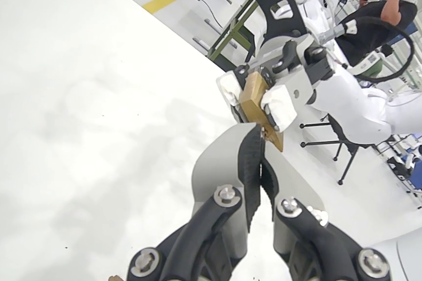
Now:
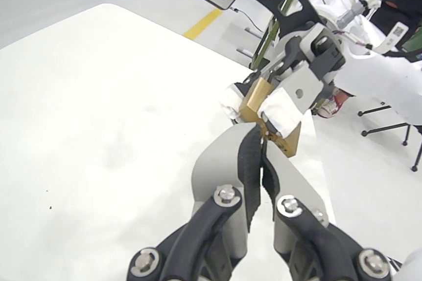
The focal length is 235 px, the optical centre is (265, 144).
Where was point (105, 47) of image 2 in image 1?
[56, 0]
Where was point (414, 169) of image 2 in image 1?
[340, 182]
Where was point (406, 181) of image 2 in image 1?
[332, 192]
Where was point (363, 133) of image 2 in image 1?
[302, 144]
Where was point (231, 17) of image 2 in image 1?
[192, 4]
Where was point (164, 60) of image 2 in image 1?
[122, 30]
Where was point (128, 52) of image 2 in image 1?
[81, 12]
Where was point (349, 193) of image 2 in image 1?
hidden
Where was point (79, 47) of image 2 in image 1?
out of view
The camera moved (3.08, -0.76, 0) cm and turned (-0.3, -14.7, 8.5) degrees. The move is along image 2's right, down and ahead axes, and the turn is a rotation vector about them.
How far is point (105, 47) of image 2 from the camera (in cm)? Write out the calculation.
Match in image 1: (56, 0)
Lens distortion: too large to triangulate
Depth by eye ≈ 42.9 cm
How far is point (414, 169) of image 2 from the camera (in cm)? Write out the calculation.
Match in image 1: (340, 182)
Lens distortion: small
Corrected for the turn = (340, 182) rotated by (0.3, 14.7, -8.5) degrees = (420, 168)
Shift in x = 420 - 414 = 6 px, too small to triangulate
Depth by eye ≈ 242.5 cm
